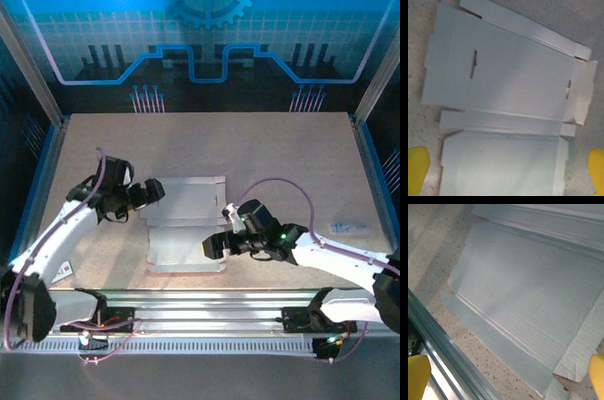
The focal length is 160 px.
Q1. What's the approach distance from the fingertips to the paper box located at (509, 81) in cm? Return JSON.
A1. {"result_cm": 16.9}

